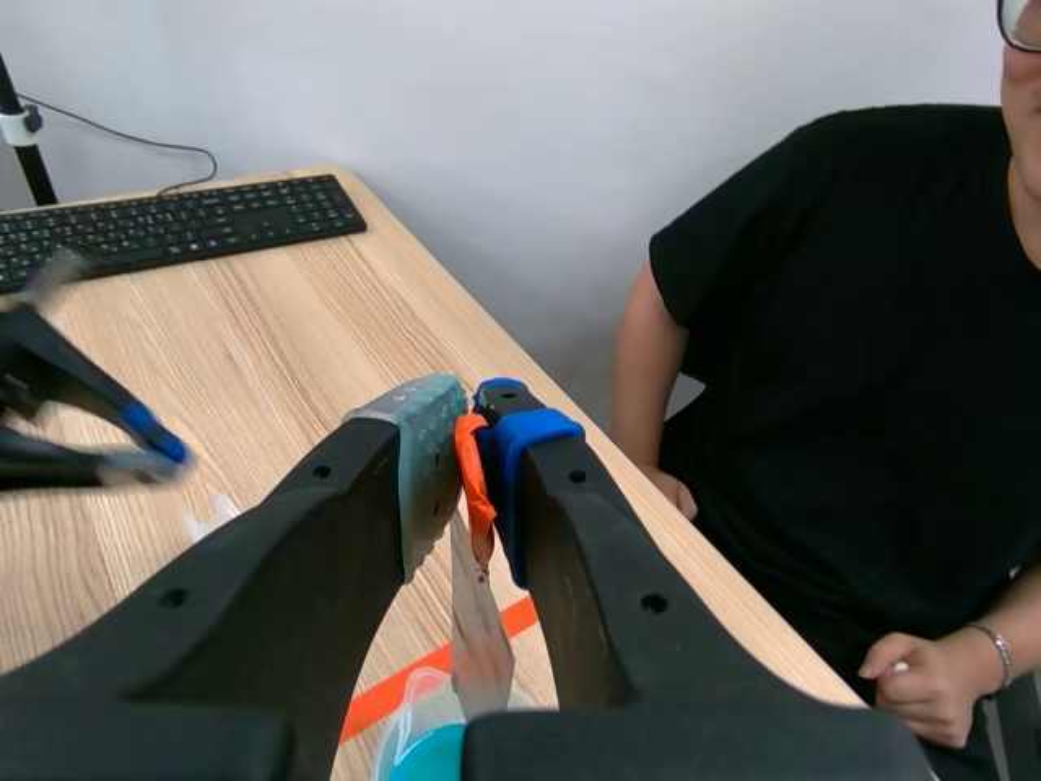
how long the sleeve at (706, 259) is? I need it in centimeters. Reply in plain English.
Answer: Roughly 19 cm.
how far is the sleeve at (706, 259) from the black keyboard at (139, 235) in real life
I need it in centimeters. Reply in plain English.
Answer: Somewhere around 60 cm.
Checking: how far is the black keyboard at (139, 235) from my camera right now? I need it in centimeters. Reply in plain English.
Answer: It's roughly 66 cm from the lens.
